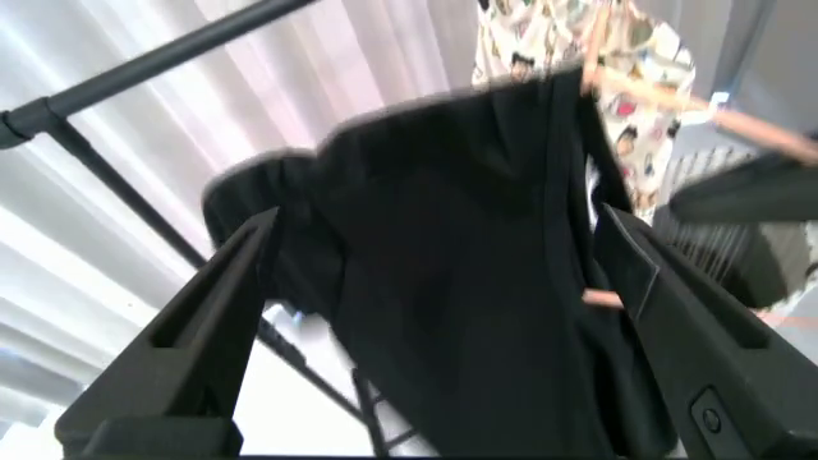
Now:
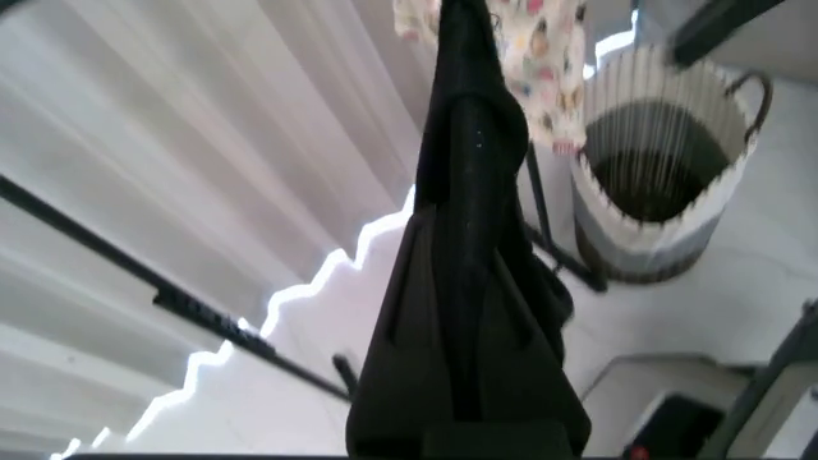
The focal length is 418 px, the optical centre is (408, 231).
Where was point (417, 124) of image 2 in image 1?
hidden
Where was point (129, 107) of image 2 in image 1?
[226, 109]
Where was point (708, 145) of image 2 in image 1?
[769, 261]
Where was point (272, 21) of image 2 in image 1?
[368, 54]
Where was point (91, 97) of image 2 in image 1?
[197, 96]
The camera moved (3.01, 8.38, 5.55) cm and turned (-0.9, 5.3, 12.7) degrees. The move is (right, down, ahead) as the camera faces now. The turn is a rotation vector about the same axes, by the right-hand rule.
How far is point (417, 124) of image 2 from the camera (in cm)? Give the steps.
Match in image 1: hidden, so can't triangulate
Depth ~ 147.1 cm
